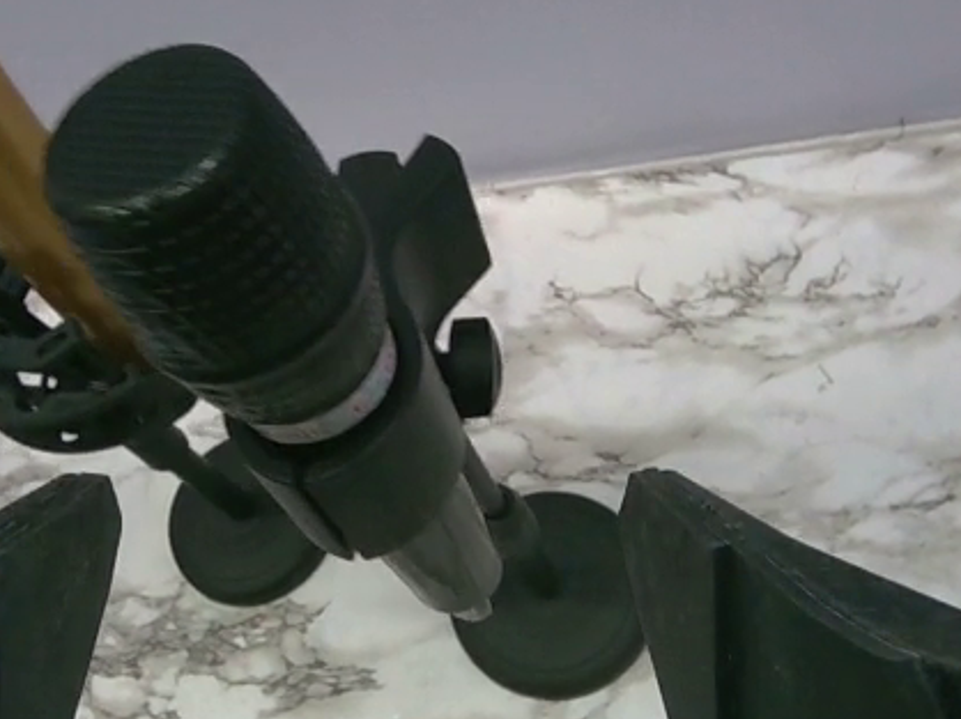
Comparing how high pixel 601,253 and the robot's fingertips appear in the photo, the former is higher.
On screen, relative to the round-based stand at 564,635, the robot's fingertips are higher.
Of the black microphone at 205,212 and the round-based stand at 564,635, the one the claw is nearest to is the black microphone.
